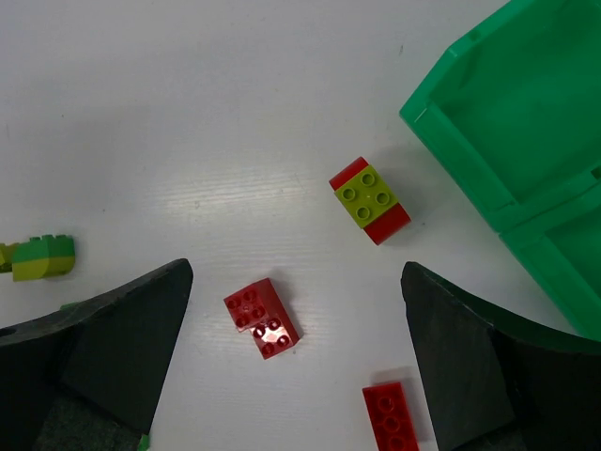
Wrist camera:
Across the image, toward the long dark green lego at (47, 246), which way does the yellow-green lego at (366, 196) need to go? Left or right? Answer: Left.
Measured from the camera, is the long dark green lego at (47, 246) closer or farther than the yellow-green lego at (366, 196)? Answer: Farther.
